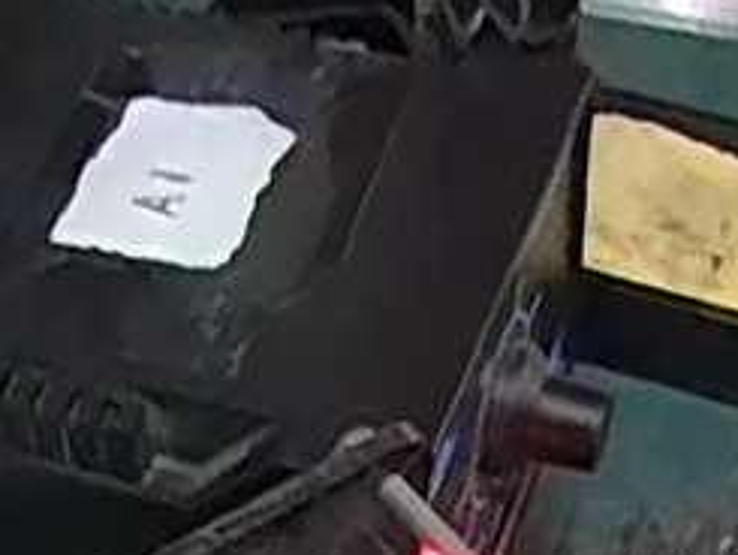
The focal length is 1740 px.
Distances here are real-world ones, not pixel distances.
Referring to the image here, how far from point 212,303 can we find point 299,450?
3.3 cm

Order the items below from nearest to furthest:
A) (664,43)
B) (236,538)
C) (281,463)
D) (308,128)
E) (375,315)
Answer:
(236,538)
(281,463)
(375,315)
(308,128)
(664,43)

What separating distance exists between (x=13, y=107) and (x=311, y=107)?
2.18 inches

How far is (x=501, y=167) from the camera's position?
0.311 meters

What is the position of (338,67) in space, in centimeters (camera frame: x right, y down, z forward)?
(-0.6, -4.0, 32.8)

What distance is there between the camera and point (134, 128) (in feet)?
1.032

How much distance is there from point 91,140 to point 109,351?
0.053 meters

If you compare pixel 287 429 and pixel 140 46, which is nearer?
pixel 287 429

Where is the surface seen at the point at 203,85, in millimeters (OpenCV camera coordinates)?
(-31, -36, 326)

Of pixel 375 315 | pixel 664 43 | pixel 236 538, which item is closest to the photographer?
pixel 236 538

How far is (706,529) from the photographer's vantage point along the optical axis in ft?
1.203

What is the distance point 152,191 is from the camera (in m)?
0.302

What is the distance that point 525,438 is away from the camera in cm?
30.9

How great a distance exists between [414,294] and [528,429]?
0.122 ft

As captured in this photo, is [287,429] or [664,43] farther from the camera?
[664,43]

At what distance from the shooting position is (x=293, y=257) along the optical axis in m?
0.289

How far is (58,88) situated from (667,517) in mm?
154

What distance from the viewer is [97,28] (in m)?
0.341

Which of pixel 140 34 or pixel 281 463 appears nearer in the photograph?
pixel 281 463

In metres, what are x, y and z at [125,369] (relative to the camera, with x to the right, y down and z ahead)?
(-0.038, 0.014, 0.274)

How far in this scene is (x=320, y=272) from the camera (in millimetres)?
288

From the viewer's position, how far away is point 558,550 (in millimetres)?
362

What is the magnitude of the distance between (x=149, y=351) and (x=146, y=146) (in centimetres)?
5.0
